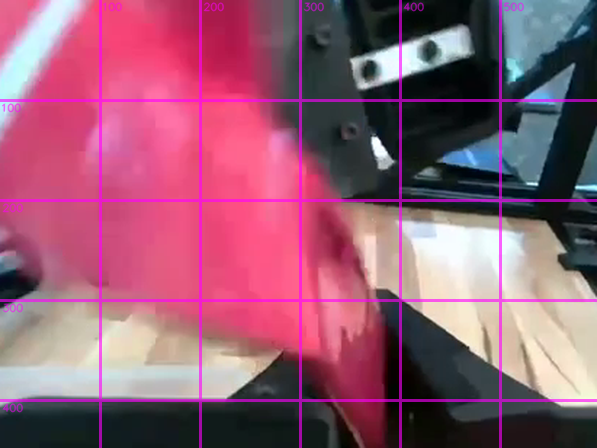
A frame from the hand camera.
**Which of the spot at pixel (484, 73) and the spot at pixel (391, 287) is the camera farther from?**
spot at pixel (391, 287)

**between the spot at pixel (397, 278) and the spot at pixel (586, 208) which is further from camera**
spot at pixel (586, 208)

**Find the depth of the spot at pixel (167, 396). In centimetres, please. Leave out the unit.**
36.9

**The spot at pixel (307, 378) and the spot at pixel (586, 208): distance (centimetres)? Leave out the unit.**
67.8

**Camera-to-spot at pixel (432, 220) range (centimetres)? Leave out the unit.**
62.9

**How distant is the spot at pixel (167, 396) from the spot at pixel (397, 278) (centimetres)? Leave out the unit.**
26.3

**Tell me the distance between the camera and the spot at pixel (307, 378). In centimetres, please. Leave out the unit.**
6.2

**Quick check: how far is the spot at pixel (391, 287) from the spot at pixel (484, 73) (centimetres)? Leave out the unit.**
36.4

